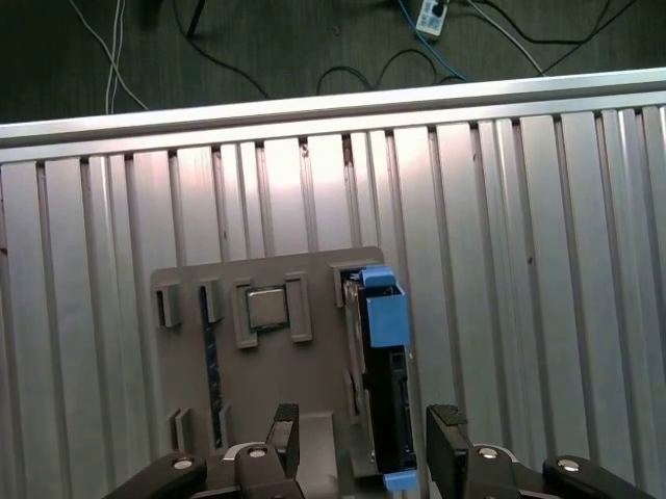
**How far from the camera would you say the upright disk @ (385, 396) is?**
21.8 cm

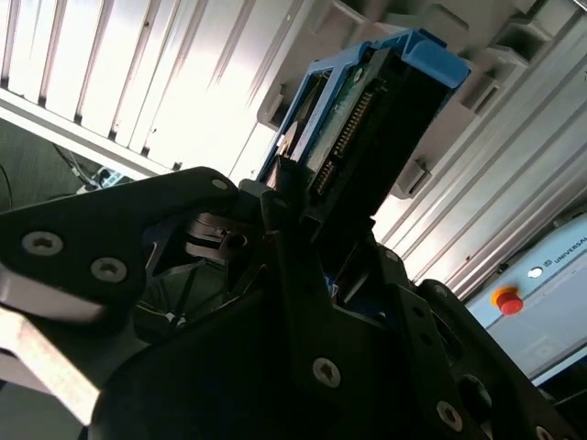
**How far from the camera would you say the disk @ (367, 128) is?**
10.8 cm

